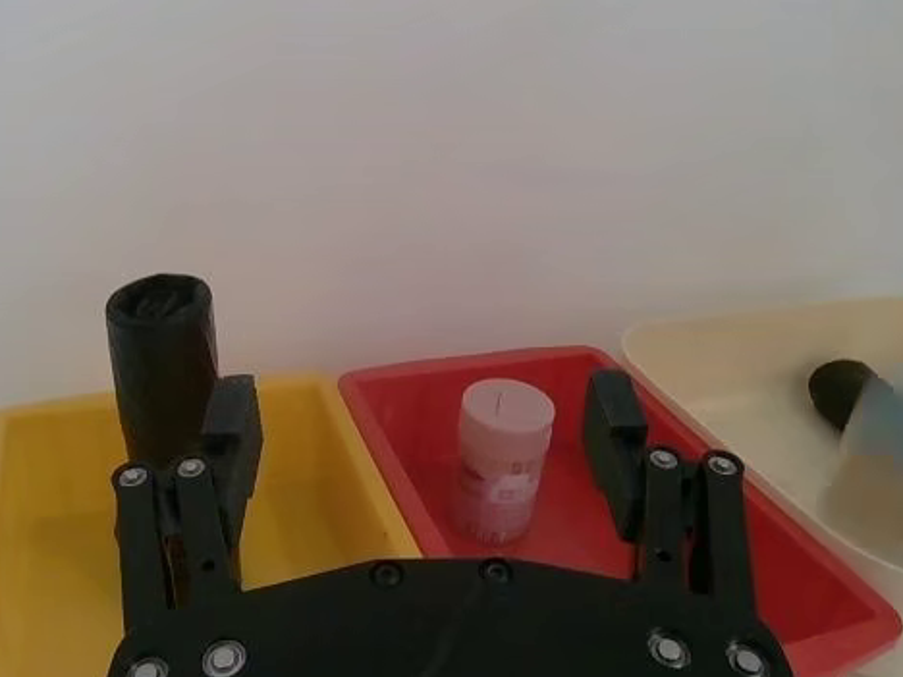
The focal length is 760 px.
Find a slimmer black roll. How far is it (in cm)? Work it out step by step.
Position in the image: (161, 321)
Edges: (113, 376), (217, 366)
Size in pixels = √((217 − 113)² + (376 − 366)²) = 104 px
Physical size ≈ 4.3 cm
Distance = focal length × physical size ÷ size in pixels = 760 × 4.3 ÷ 104 = 31.4 cm
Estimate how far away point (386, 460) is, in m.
0.408
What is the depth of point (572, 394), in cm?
54.4
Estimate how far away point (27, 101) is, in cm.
39.4
